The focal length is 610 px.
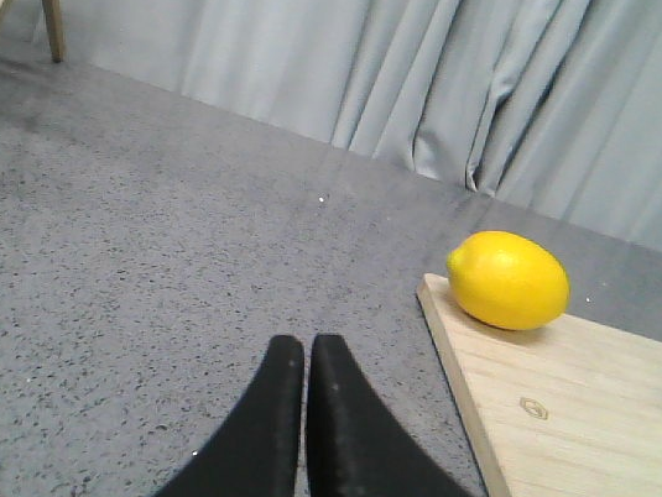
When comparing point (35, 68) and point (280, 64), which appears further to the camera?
point (280, 64)

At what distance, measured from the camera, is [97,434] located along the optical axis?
265 mm

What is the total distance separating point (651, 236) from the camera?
869 mm

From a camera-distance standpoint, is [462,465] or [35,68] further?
[35,68]

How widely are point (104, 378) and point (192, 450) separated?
56mm

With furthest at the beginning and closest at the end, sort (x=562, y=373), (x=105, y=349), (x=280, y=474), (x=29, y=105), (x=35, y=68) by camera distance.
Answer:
1. (x=35, y=68)
2. (x=29, y=105)
3. (x=562, y=373)
4. (x=105, y=349)
5. (x=280, y=474)

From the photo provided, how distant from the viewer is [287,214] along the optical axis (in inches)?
21.11

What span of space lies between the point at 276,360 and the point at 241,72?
69.3 centimetres

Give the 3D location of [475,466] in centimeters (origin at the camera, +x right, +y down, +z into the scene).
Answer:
(7.6, 11.5, 33.7)

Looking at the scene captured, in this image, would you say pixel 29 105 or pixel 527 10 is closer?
pixel 29 105

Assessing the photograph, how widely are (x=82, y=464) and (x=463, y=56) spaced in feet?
2.08

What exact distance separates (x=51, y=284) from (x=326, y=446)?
0.29m

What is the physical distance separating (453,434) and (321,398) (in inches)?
11.04

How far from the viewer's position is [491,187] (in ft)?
2.70

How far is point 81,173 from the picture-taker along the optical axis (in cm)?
46.5

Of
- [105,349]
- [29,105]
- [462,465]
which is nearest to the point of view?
[105,349]

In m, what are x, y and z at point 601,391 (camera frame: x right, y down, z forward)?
(0.178, 0.093, 0.420)

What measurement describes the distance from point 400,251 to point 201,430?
0.30m

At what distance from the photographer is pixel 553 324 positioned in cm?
48.5

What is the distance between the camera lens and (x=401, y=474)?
74mm

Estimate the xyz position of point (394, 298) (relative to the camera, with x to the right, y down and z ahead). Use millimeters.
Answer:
(48, 38, 468)

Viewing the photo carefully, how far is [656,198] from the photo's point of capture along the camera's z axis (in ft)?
2.77

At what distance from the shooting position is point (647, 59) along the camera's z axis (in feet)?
2.59
